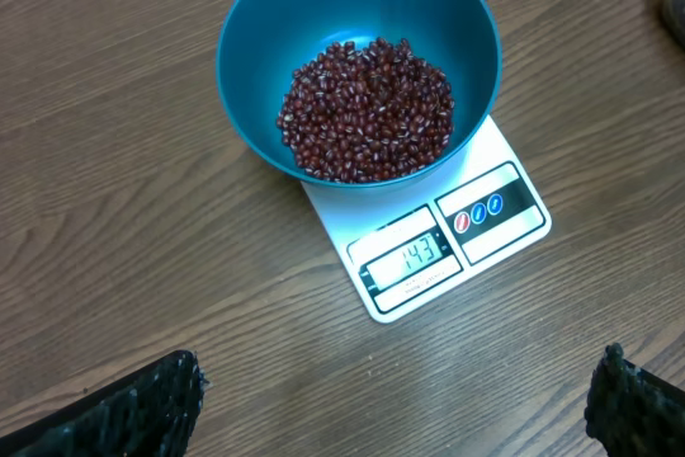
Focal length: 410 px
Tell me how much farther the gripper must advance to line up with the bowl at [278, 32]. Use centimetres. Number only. 24
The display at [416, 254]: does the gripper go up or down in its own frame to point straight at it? down
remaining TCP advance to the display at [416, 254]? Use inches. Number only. 7
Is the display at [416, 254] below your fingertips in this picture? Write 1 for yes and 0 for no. 0
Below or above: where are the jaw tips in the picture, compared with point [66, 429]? above
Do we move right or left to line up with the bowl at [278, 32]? left
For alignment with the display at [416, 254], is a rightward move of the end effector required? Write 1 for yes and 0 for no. 1
